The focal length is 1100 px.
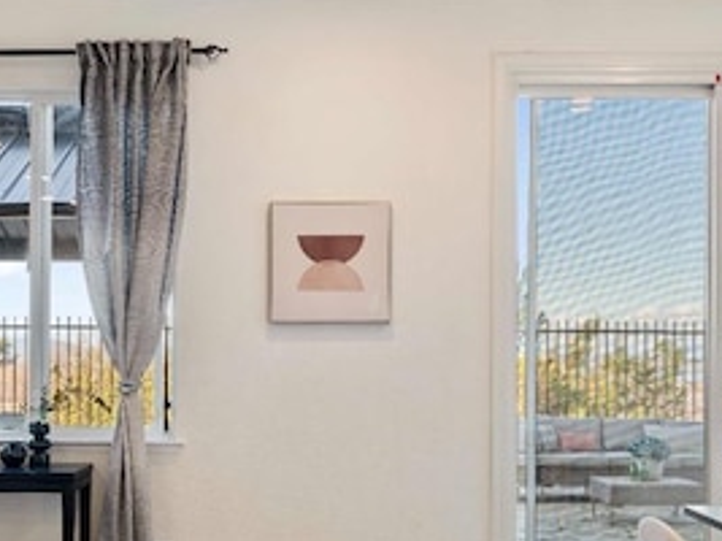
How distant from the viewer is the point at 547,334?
4.85m

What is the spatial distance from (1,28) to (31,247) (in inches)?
37.2

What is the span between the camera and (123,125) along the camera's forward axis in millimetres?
4564

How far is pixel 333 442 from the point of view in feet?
15.2

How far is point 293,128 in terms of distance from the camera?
4742 millimetres

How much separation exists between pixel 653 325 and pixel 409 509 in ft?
4.35

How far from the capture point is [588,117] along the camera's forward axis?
16.2 ft

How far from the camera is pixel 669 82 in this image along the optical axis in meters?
4.90

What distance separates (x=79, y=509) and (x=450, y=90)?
7.76ft

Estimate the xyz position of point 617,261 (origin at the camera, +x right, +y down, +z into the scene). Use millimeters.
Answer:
(1105, -33, 4876)

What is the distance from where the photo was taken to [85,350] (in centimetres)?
469

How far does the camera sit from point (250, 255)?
4691mm

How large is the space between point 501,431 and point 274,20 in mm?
2001

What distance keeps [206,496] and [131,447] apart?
1.34 ft

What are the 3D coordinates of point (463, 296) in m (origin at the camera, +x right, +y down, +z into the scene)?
(0.43, 0.11, 4.73)

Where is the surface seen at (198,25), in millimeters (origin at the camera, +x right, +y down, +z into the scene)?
(-700, -1041, 4757)

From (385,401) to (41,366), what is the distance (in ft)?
4.92

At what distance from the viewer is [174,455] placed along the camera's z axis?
4591 millimetres
